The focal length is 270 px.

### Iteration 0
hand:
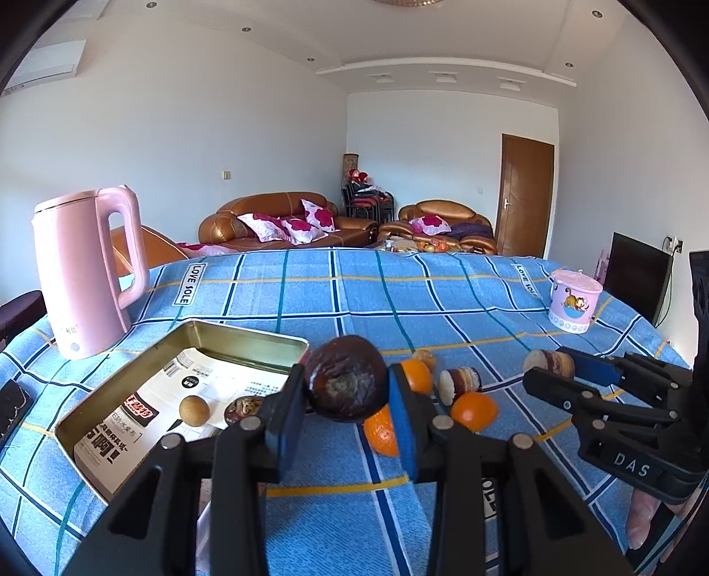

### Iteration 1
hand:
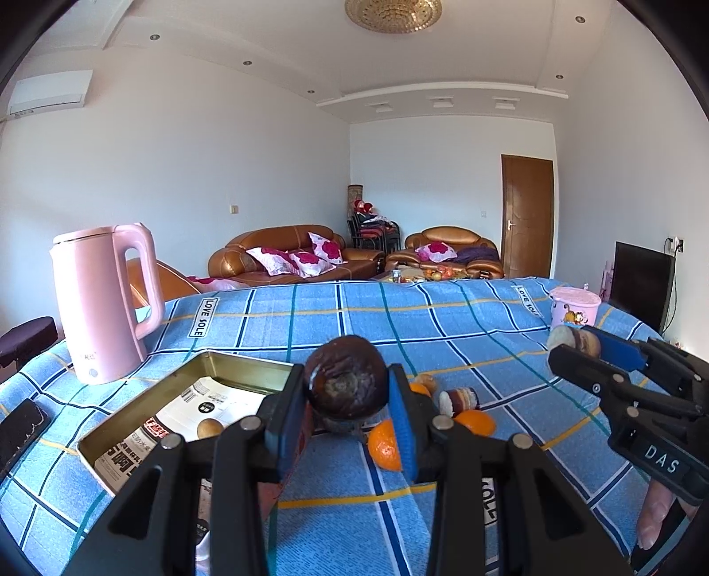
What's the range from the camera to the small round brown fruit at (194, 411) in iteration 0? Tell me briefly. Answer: Approximately 176 millimetres.
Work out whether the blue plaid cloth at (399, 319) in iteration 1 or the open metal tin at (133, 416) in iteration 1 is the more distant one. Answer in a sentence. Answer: It would be the blue plaid cloth.
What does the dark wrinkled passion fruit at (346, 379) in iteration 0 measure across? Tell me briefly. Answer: About 34 millimetres.
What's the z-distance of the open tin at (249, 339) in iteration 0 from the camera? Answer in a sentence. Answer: The open tin at (249, 339) in iteration 0 sits about 249 millimetres away.
